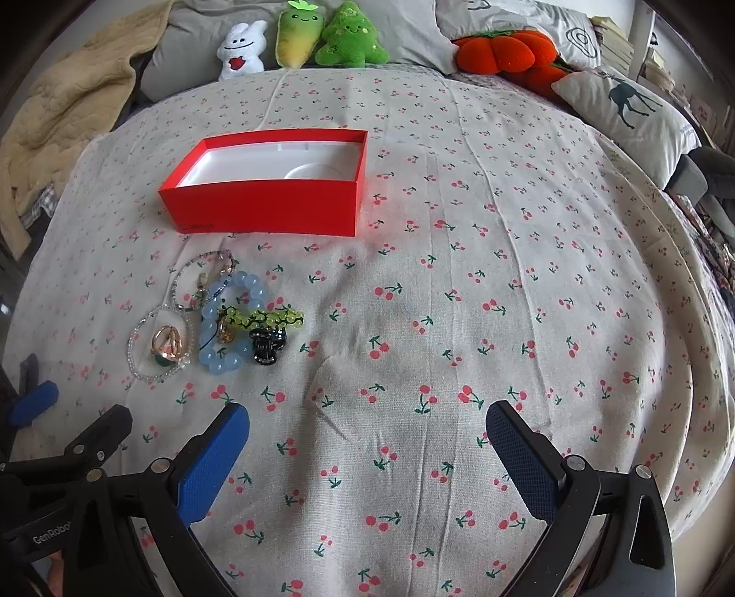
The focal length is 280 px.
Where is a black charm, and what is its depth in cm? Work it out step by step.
Pixel: (269, 340)
Opposite edges: (266, 327), (273, 363)
Apparent size = sqrt((273 - 266)**2 + (363 - 327)**2) = 37 px
True size ~ 2.3 cm
Depth = focal length * true size / apparent size = 280 * 2.3 / 37 = 17.4 cm
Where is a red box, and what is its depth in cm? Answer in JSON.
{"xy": [205, 198], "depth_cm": 18.6}
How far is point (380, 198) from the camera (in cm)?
24.6
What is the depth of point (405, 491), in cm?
13.1
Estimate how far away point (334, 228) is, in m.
0.217
